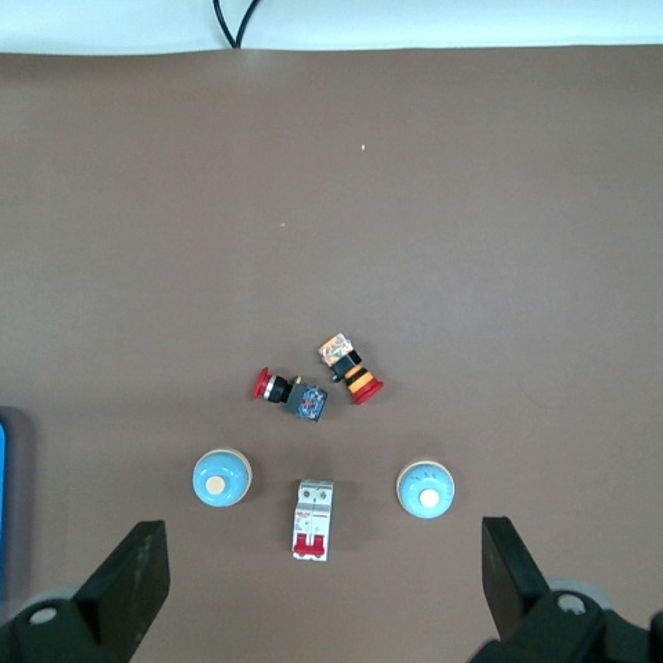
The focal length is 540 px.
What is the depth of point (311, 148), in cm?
61.1
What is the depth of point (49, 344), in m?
0.608
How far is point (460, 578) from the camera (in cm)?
60.6
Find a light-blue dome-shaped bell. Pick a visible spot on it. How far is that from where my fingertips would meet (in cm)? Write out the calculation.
Where the fingertips would meet: at (324, 528), depth ≈ 16.4 cm
Light-blue dome-shaped bell: at (223, 473), depth ≈ 56.9 cm
Forward = object depth - fingertip depth = 56.9 - 16.4 = 40.5 cm
Right of the fingertips ≈ -13.5 cm
Down from the fingertips ≈ 8.9 cm
Distance = √(forward² + right² + down²) = √(40.5² + (-13.5)² + 8.9²) = 43.6 cm
